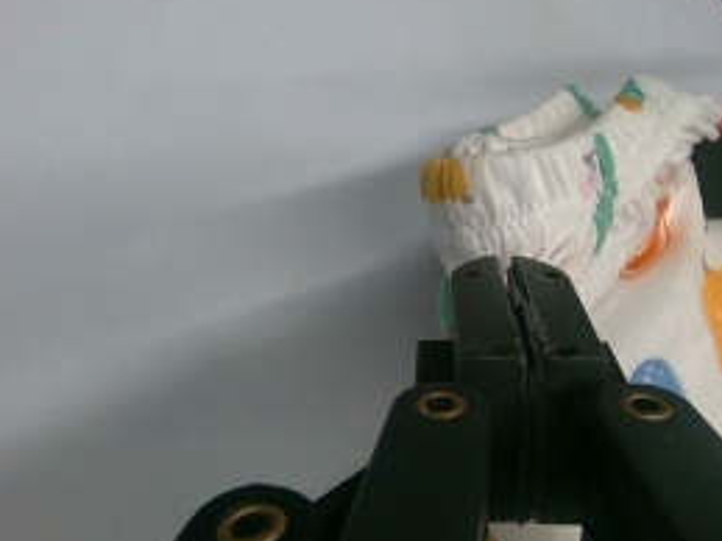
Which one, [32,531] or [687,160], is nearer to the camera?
[32,531]

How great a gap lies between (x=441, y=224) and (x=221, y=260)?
0.05m

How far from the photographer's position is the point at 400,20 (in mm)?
221

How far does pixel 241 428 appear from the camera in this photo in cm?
12.4

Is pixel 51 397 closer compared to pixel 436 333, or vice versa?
pixel 51 397

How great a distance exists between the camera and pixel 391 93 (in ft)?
0.64

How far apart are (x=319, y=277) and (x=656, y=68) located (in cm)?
23.1

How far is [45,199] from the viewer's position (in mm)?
136

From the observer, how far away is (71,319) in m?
0.12

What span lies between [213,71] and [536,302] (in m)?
0.12

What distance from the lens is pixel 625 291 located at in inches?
5.97

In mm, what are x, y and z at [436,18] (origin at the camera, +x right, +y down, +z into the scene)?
(29, -97, 231)

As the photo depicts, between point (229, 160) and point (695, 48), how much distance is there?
0.950ft

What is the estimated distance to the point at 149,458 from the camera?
11.6 centimetres

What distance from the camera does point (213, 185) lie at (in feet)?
0.50

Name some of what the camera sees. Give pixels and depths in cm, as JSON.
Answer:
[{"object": "elastic waistband", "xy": [558, 179], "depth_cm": 13.4}]

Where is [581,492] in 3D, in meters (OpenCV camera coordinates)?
(0.029, 0.029, 0.076)

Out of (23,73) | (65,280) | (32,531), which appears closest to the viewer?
(32,531)
